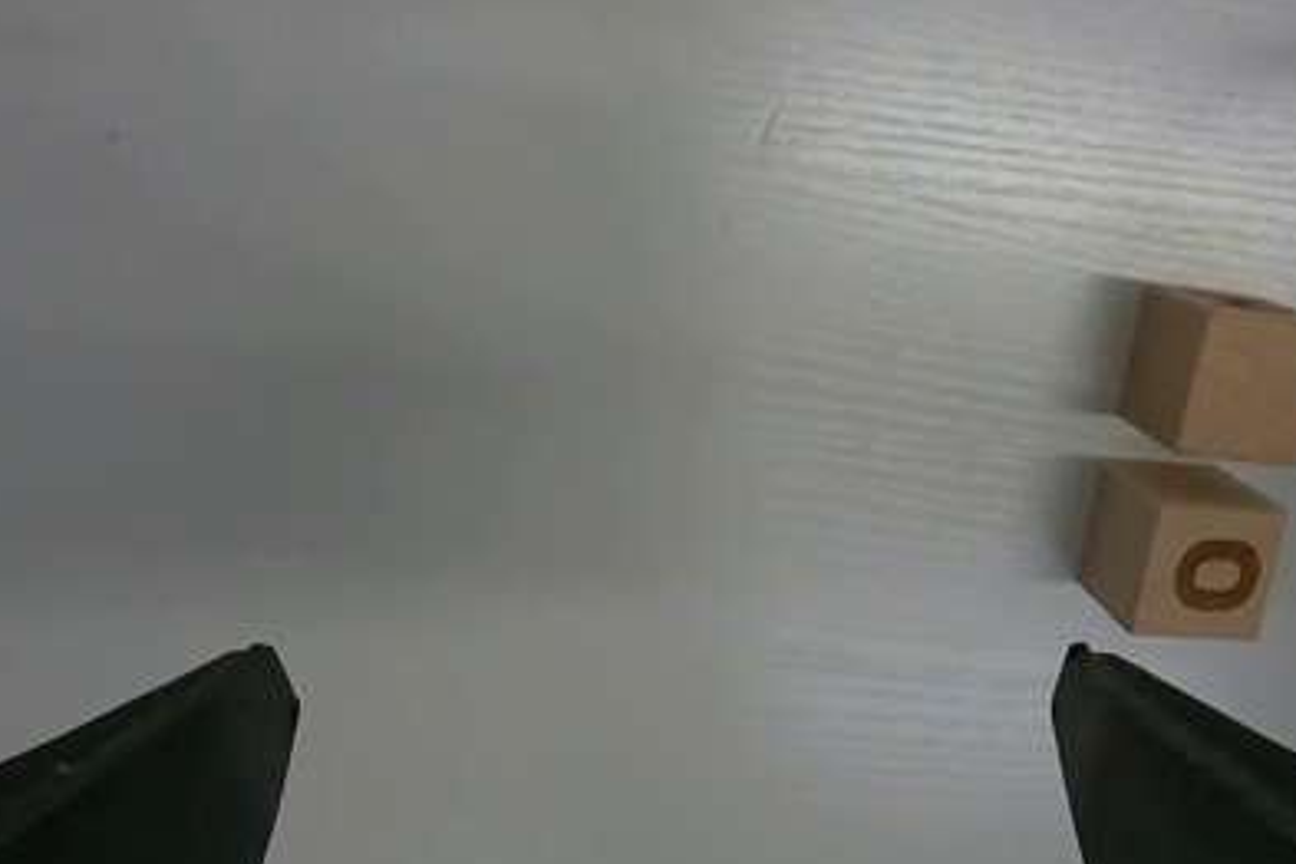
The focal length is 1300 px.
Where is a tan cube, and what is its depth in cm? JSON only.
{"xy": [1185, 539], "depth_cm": 26.5}
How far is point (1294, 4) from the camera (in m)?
0.26
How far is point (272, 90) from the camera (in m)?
0.24
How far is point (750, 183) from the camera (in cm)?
26.0
